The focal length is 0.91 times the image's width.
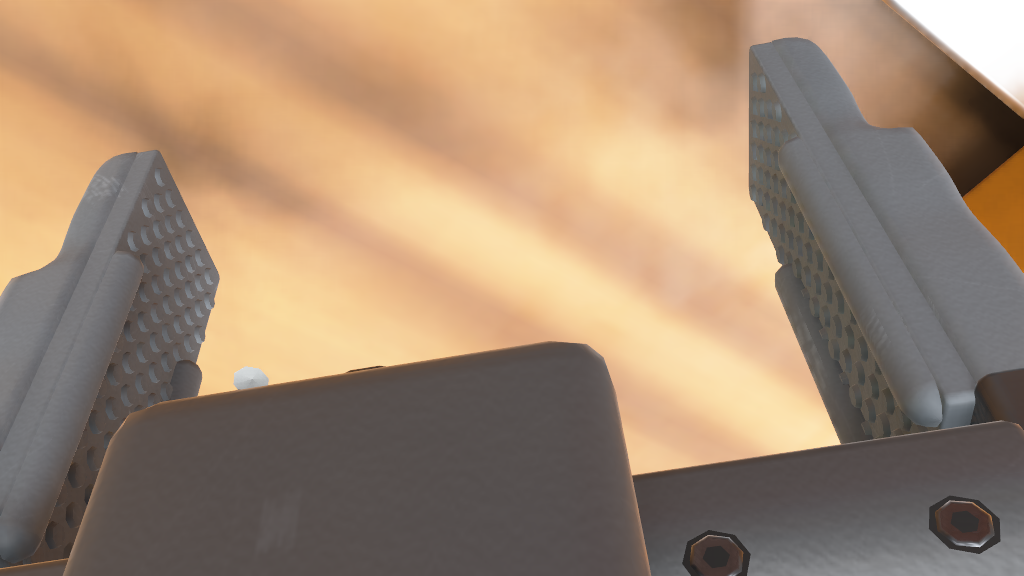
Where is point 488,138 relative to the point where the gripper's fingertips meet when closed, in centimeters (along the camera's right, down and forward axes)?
(0.4, -0.8, 1.6)

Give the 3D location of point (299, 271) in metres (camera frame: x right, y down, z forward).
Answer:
(-0.043, -0.003, 0.190)

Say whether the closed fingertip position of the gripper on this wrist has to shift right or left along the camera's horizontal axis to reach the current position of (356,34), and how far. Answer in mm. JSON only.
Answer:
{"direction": "left", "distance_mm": 18}

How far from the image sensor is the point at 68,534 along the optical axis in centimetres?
10.8

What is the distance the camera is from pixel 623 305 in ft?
0.660

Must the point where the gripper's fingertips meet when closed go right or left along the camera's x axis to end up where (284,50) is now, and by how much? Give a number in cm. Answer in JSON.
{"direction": "left", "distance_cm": 3.1}

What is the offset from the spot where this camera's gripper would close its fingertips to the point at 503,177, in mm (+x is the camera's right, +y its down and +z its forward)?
(6, -1, 21)

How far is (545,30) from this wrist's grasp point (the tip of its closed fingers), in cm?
2.8

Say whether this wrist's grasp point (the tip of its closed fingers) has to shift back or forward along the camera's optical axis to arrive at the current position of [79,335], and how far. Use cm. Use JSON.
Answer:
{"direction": "back", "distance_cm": 4.0}

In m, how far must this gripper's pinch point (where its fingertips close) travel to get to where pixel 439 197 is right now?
0.024

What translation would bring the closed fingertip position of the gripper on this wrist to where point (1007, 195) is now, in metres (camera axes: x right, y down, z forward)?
(0.093, 0.004, 0.005)

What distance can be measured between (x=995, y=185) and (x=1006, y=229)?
0.010 m

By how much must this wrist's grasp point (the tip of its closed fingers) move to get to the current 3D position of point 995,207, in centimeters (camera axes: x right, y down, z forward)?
(9.2, 0.6, 0.6)

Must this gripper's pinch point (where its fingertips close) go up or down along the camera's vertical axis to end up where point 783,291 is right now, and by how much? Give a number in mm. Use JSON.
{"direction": "down", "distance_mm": 20}

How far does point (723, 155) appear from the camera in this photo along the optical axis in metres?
0.178

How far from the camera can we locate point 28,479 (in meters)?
0.100

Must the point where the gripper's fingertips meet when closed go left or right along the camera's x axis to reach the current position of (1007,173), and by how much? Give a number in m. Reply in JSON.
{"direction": "right", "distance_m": 0.095}

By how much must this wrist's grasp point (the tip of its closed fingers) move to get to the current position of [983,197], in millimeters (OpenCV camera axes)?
(91, 4, 9)
